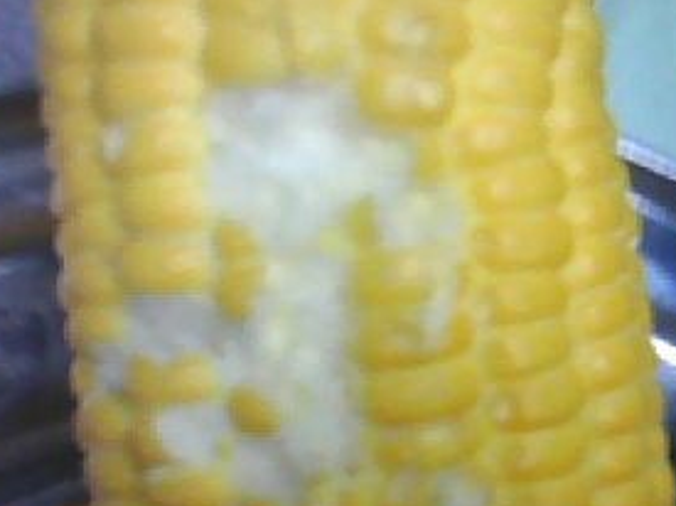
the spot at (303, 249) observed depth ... 3.3 in
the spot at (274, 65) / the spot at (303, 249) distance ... 0.5 in
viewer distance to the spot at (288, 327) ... 3.3 in
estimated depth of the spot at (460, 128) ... 3.3 in
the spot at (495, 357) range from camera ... 3.4 in
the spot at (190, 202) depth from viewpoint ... 3.3 in
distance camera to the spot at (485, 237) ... 3.4 in
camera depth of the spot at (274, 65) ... 3.3 in
